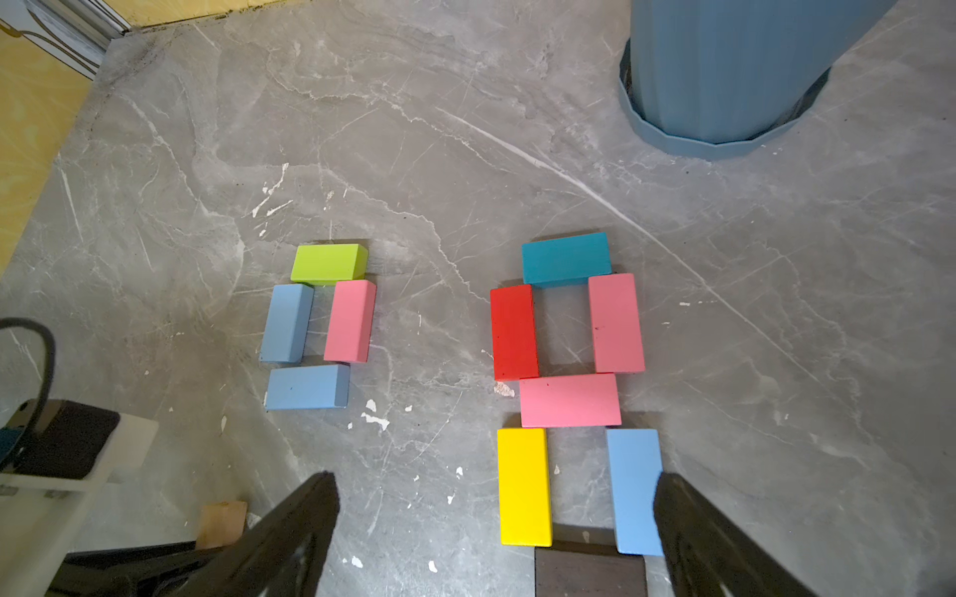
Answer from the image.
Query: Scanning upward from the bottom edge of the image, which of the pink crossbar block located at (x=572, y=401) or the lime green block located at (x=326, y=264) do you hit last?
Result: the lime green block
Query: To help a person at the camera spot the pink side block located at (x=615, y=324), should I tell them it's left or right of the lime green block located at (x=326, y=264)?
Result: right
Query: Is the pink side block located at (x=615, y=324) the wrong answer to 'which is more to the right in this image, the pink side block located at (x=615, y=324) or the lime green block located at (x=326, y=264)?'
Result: no
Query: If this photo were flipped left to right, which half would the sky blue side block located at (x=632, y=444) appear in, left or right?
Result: left
